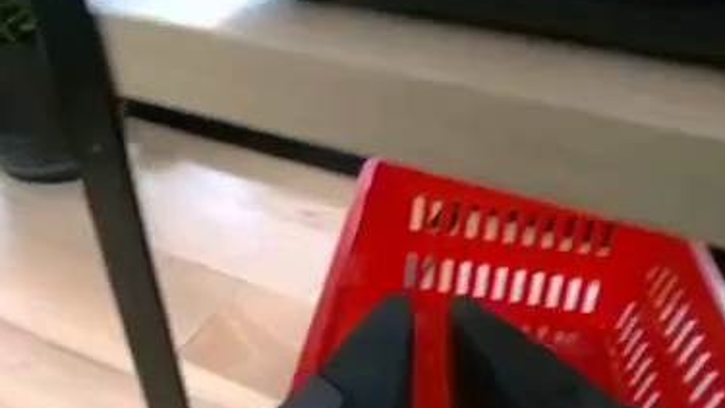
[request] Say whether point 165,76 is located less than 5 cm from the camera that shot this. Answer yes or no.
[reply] no
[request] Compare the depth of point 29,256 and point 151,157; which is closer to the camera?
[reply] point 29,256
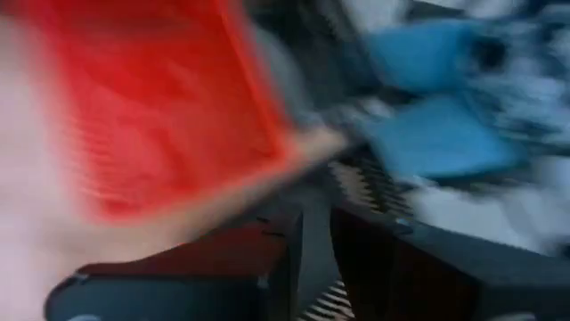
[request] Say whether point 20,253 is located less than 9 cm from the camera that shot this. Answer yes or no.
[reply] no
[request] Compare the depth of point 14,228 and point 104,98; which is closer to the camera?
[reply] point 14,228
